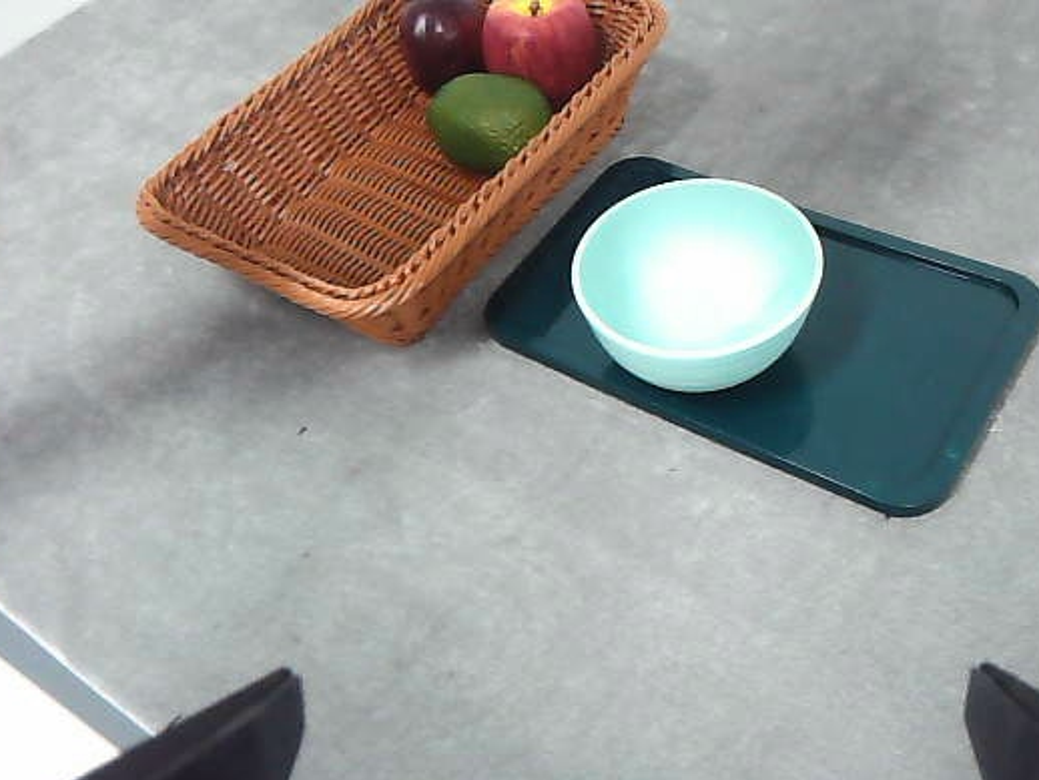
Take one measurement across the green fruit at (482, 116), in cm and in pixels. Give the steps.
Physical size ≈ 6.1 cm
Opposite edges: (446, 153), (521, 78)
Size in the image = √((521 − 446)² + (153 − 78)²) = 106 px
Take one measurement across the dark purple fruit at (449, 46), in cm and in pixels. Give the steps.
Physical size ≈ 4.9 cm
Opposite edges: (404, 46), (480, 46)
Size in the image = 480 − 404 = 76 px
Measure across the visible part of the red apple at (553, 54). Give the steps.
Physical size ≈ 6.9 cm
Opposite edges: (484, 54), (600, 54)
Size in the image = 600 − 484 = 116 px
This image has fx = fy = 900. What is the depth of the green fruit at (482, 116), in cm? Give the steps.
Depth = focal length × physical size ÷ size in the image = 900 × 6.1 ÷ 106 = 51.8 cm
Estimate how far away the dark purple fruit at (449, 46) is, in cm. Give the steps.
Depth = focal length × physical size ÷ size in the image = 900 × 4.9 ÷ 76 = 58.0 cm
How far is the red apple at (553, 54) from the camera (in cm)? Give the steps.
Depth = focal length × physical size ÷ size in the image = 900 × 6.9 ÷ 116 = 53.5 cm
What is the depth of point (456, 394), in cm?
48.0
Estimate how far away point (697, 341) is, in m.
0.47
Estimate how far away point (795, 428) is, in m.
0.44
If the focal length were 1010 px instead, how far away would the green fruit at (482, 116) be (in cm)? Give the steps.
Depth = focal length × physical size ÷ size in the image = 1010 × 6.1 ÷ 106 = 58.1 cm
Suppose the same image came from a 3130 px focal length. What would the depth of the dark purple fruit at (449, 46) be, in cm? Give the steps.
Depth = focal length × physical size ÷ size in the image = 3130 × 4.9 ÷ 76 = 201.8 cm
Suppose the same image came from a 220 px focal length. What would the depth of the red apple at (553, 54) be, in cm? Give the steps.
Depth = focal length × physical size ÷ size in the image = 220 × 6.9 ÷ 116 = 13.1 cm
